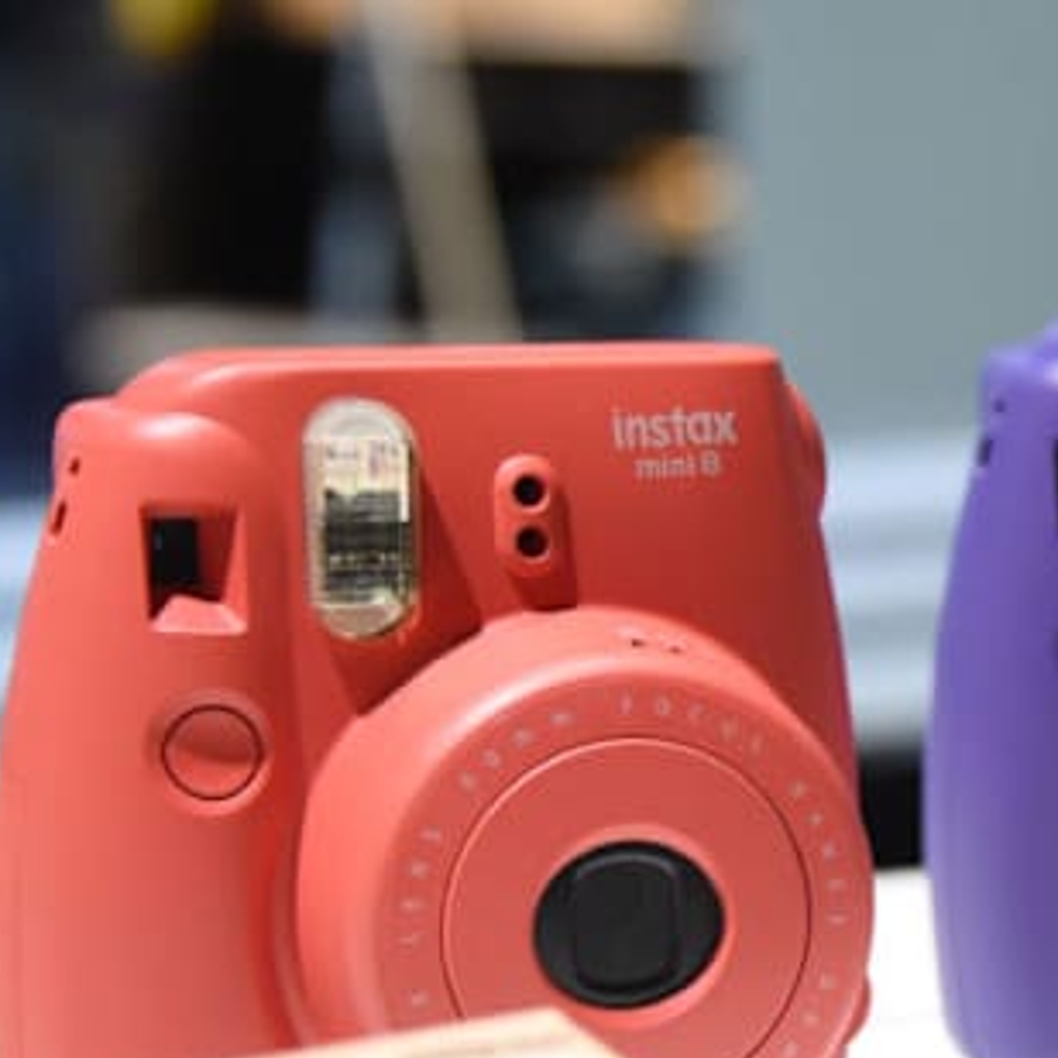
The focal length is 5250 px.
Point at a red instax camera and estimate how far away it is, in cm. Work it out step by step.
Position in the image: (434, 723)
Opposite edges: (1, 736), (846, 716)
Size in pixels = √((846 - 1)² + (736 - 716)²) = 845 px
Actual size ≈ 11.0 cm
Distance from the camera = focal length × actual size / size in pixels = 5250 × 11.0 / 845 = 68.3 cm
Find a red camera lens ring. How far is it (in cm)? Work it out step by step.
Position in the image: (647, 788)
Opposite edges: (317, 788), (867, 918)
Size in pixels = √((867 - 317)² + (918 - 788)²) = 565 px
Actual size ≈ 7.3 cm
Distance from the camera = focal length × actual size / size in pixels = 5250 × 7.3 / 565 = 67.8 cm
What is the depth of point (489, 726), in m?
0.669
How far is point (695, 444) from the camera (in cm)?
70.9
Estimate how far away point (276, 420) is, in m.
0.683
